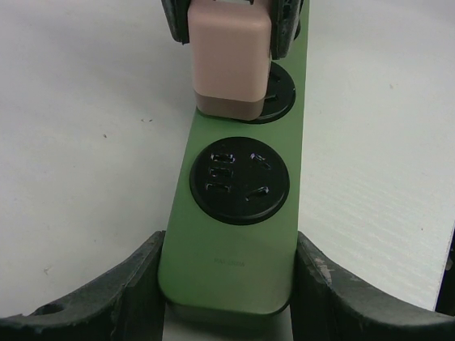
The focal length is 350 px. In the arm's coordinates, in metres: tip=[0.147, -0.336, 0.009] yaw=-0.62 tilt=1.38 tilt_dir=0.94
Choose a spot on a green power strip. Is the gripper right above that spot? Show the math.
Green power strip: at (225, 271)
Spot straight below the gripper: (230, 239)
Error right in the picture: about -0.003 m
Error up in the picture: about -0.022 m
Picture right, in the arm's axes = (cos(yaw), sin(yaw)) = (cos(-0.62), sin(-0.62)) = (0.814, -0.581)
Picture up, in the arm's axes = (-sin(yaw), cos(yaw)) = (0.581, 0.814)
Move = error right * picture right + error up * picture up = -0.003 * (0.814, -0.581) + (-0.022) * (0.581, 0.814) = (-0.015, -0.016) m
Target = tip + move = (0.147, -0.336) + (-0.015, -0.016) = (0.132, -0.352) m
Length of the move = sqrt((-0.015)^2 + (-0.016)^2) = 0.022 m
Lined up (within 0.02 m)? 0.022 >= 0.02, so no
